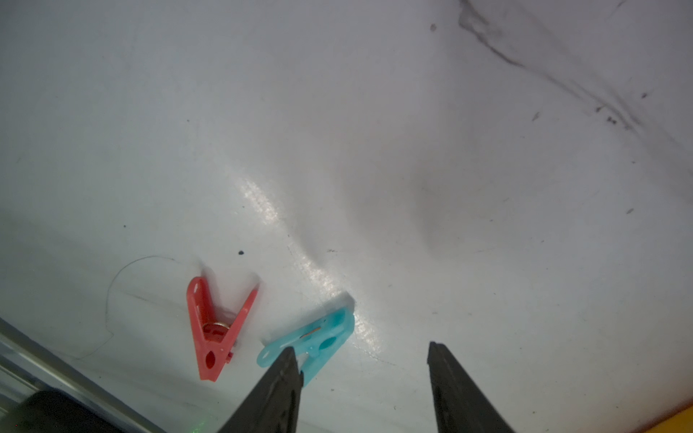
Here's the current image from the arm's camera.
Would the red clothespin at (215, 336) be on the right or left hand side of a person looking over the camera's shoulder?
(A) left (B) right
(A) left
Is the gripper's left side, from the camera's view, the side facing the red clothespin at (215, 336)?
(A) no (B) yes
(B) yes
